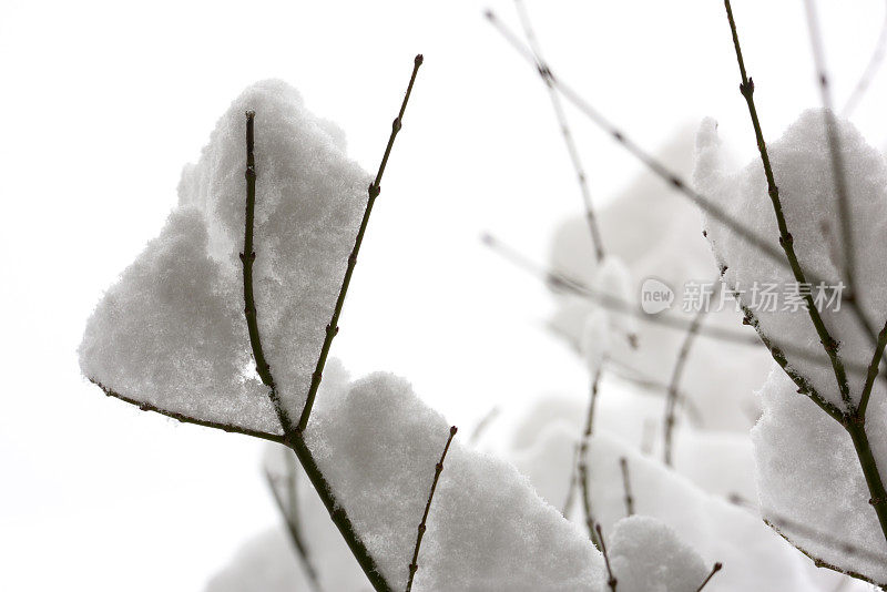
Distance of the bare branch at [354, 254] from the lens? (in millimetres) Roughly 355 mm.
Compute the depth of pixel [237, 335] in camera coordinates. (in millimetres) The depth is 372 mm.
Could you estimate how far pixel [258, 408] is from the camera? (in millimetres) Pixel [258, 408] sits about 361 mm away.
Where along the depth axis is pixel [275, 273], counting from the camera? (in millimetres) Around 374 mm.
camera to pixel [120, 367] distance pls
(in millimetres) It's 358 mm away.
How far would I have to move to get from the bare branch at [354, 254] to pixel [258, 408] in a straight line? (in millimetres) ~71 mm
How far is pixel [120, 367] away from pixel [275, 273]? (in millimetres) Close to 70 mm.
